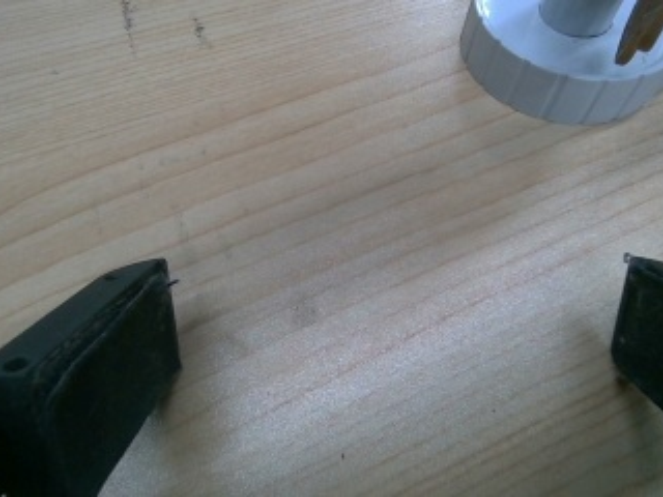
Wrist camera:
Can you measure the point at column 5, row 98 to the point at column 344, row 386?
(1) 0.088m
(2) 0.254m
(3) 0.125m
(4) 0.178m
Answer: 3
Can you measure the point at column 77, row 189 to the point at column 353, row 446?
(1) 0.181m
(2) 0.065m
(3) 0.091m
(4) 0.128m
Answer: 3
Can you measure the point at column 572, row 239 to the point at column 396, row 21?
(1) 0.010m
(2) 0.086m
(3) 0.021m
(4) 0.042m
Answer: 2
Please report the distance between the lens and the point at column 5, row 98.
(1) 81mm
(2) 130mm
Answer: 2
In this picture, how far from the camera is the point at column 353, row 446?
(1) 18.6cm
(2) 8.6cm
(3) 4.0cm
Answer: 2
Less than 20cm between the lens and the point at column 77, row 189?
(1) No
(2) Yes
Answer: 2
